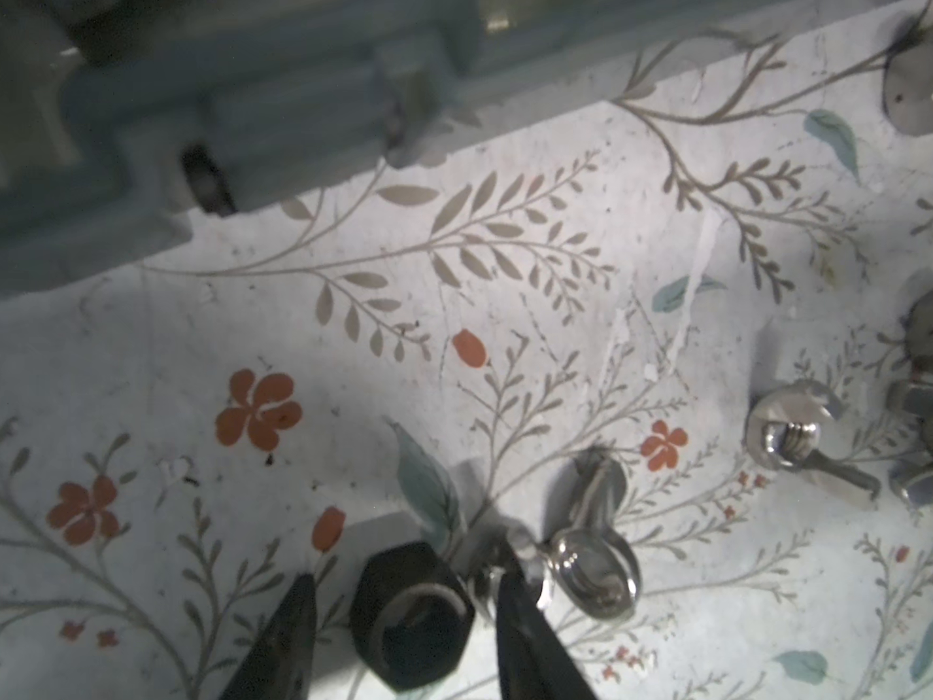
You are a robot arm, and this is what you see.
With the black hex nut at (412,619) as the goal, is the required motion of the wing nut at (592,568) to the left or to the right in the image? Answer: left
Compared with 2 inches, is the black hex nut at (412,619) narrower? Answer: yes
